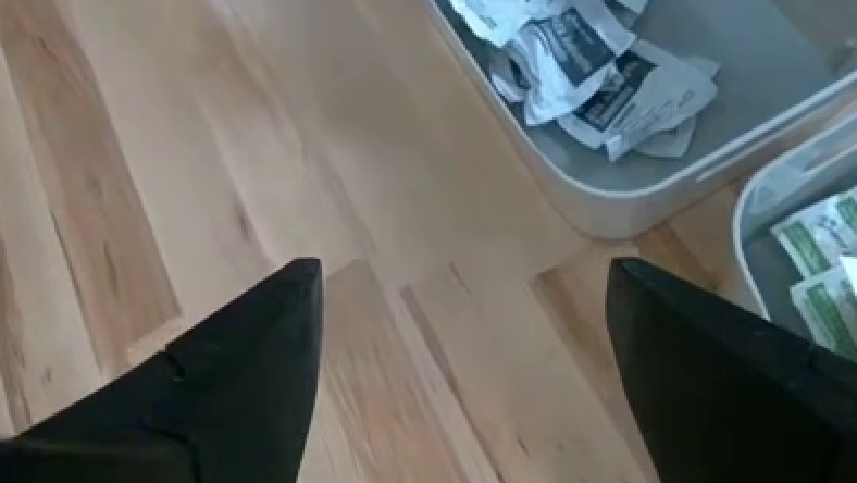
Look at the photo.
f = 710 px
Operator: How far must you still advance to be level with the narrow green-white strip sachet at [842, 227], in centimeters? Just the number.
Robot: 11.5
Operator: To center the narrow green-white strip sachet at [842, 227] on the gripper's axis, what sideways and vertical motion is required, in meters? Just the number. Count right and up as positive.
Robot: (+0.133, -0.046)
